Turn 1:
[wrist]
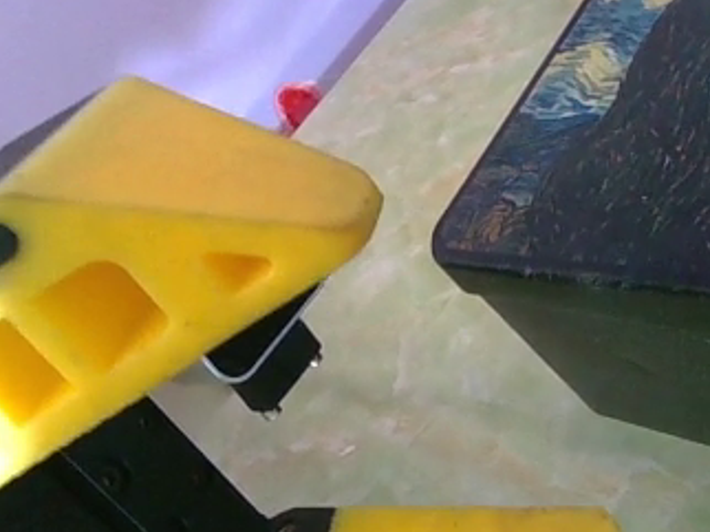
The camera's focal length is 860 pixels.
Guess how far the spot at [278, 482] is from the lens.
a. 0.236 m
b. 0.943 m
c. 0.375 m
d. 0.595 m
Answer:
c
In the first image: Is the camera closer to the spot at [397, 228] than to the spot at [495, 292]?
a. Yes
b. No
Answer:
b
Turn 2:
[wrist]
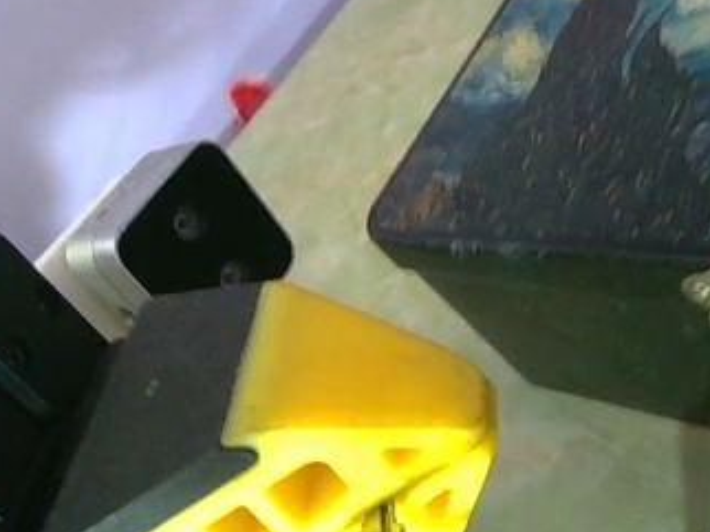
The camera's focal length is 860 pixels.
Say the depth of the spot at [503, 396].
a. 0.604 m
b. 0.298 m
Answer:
b
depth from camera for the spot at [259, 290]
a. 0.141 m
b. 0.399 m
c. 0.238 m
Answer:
a
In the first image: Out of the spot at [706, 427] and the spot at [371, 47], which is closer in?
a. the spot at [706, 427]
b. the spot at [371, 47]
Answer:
a
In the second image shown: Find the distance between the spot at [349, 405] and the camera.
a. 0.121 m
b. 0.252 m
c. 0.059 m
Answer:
a
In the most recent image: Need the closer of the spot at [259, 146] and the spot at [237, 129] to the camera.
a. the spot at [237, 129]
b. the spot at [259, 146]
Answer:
b
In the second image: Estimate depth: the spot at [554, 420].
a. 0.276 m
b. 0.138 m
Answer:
a
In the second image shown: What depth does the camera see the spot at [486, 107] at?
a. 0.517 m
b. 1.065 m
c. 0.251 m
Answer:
c
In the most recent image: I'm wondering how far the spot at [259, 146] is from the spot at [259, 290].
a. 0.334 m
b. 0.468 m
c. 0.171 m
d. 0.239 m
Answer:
b
